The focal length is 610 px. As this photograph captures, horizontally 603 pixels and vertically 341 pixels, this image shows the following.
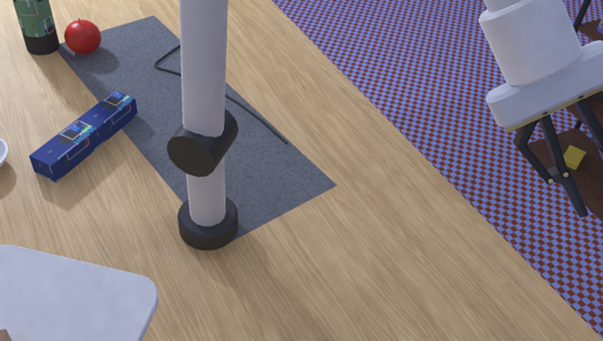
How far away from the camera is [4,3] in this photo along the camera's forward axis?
1.258 meters

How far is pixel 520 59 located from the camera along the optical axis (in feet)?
1.779

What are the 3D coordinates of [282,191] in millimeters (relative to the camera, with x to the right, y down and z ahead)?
(-29, 32, 932)

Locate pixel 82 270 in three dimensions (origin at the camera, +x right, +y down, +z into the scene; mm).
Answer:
(-160, 73, 442)

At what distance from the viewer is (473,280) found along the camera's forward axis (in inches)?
32.96

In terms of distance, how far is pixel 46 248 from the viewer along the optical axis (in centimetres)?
82.7

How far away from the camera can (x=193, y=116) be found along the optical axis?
693mm

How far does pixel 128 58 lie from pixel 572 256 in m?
1.585

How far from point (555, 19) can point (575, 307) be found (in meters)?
1.583

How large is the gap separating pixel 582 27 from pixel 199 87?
173.3 centimetres

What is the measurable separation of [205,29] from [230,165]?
0.380 m

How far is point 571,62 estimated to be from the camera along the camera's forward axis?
53.7 cm

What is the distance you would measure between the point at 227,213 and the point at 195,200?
6.5 centimetres

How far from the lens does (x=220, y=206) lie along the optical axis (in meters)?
0.815

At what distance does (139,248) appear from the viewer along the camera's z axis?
83.7cm

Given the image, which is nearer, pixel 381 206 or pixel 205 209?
pixel 205 209

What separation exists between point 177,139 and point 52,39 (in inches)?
22.36

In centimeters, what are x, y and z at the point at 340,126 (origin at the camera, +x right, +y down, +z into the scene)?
(6.7, -7.7, 105.3)

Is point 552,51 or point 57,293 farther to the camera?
point 552,51

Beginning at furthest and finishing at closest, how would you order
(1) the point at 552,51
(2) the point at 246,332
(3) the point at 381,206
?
(3) the point at 381,206
(2) the point at 246,332
(1) the point at 552,51

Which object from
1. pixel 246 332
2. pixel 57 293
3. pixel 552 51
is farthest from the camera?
pixel 246 332

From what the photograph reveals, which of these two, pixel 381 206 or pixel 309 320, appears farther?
pixel 381 206

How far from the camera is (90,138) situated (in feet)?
3.098
